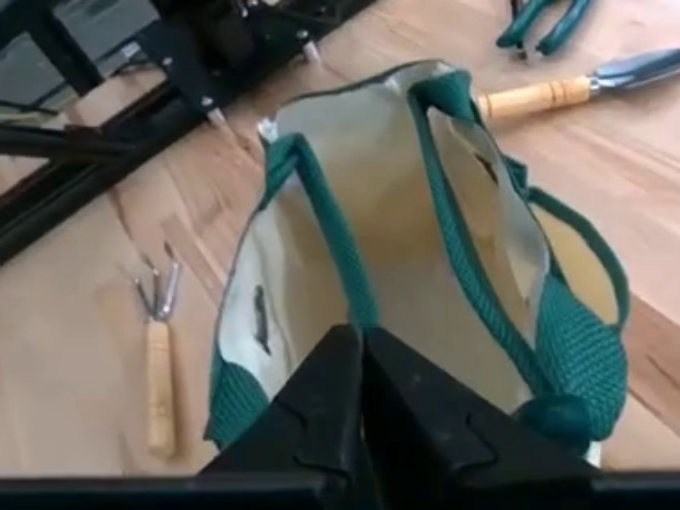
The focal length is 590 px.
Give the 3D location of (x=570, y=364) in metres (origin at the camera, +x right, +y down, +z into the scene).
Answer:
(0.057, 0.027, 0.147)

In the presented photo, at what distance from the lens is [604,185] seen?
36.0cm

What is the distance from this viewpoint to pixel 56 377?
41.2cm

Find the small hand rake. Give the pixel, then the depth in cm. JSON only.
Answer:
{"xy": [158, 360], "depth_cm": 37.4}

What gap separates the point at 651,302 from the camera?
1.012ft

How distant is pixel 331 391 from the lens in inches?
3.02

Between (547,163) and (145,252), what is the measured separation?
304 millimetres

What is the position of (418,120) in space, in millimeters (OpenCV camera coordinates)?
(31, -53, 233)

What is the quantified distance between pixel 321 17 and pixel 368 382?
53.0cm

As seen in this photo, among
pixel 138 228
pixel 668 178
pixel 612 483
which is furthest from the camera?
pixel 138 228

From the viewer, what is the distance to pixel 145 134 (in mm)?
525

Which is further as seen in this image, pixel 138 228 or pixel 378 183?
pixel 138 228

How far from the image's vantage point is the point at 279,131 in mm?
260

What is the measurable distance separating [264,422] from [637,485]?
1.65 inches

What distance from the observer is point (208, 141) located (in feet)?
1.704

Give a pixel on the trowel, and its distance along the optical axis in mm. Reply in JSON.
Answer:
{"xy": [604, 84], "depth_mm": 393}

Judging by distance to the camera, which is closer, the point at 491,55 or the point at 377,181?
the point at 377,181

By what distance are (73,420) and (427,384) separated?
0.372 meters

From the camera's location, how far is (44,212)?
0.515m
